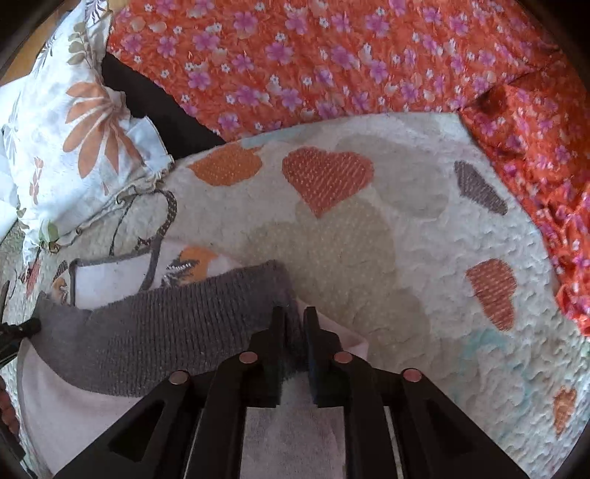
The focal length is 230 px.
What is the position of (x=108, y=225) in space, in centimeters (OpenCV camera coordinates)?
(-23.8, -3.6, 22.1)

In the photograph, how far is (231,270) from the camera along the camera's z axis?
0.480ft

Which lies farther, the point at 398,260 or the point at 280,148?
the point at 280,148

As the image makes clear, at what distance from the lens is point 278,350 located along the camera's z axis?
84 millimetres

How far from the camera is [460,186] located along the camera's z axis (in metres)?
0.173

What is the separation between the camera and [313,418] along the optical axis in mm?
104

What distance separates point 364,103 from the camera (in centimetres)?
26.4

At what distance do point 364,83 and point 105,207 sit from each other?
400 mm

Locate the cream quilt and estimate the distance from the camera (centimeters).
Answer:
[424,258], 14.6 centimeters

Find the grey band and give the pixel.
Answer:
(155, 331)

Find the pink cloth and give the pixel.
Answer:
[73, 413]

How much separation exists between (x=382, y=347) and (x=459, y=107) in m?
0.398

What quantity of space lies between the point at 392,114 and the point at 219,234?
28.9cm

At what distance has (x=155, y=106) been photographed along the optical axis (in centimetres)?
22.8

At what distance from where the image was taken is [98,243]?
0.208 metres

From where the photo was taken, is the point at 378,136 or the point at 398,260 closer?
the point at 398,260

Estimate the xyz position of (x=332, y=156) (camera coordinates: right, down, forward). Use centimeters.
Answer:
(4.1, -9.9, 21.3)

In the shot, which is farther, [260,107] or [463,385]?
[260,107]

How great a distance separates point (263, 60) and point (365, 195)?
223mm

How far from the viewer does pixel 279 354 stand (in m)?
0.082
